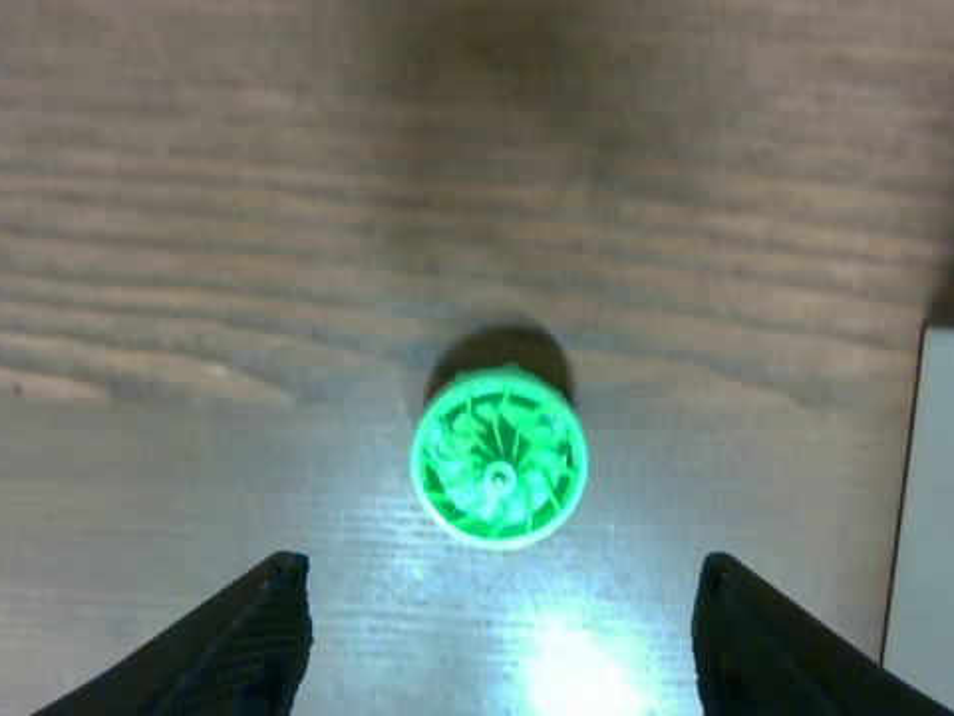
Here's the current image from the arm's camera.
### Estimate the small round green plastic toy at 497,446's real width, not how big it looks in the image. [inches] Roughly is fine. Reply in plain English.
The small round green plastic toy at 497,446 has a width of 2 inches.

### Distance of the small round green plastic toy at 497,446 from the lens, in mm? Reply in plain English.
The z-distance from the camera to the small round green plastic toy at 497,446 is 182 millimeters.

